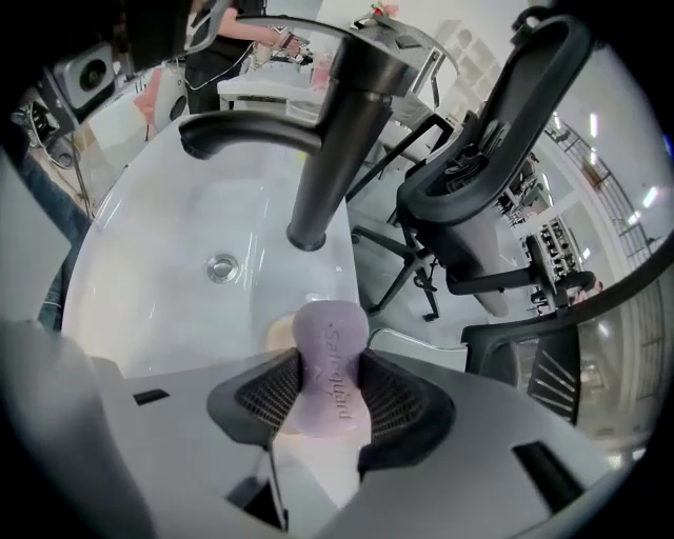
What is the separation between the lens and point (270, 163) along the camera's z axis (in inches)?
11.71

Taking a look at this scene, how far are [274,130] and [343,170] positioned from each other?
4.9cm

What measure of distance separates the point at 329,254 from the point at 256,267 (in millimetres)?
84

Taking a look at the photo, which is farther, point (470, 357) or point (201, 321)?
point (470, 357)

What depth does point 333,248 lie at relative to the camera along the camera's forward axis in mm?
191

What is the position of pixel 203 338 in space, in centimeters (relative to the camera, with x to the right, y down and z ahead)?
(-21.9, 11.1, 21.4)

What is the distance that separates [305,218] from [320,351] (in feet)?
0.38

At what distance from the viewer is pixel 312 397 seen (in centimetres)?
8.8

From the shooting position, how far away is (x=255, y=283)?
15.9 centimetres

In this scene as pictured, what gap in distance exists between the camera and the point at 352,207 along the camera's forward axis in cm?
87.8

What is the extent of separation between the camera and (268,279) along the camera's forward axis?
0.16 metres

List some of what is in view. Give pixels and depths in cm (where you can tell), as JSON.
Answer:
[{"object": "dark faucet", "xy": [339, 137], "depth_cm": 7.5}, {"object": "drain", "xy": [220, 267], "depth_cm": 25.6}, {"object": "white sink", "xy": [169, 221]}]

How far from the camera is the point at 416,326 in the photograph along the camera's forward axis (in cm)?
73.6

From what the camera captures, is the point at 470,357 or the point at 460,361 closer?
the point at 470,357

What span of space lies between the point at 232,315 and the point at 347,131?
291 millimetres

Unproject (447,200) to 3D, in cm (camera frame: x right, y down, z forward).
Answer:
(26.8, -17.1, 31.0)

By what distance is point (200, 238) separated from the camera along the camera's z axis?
0.833 feet

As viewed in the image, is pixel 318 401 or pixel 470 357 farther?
pixel 470 357
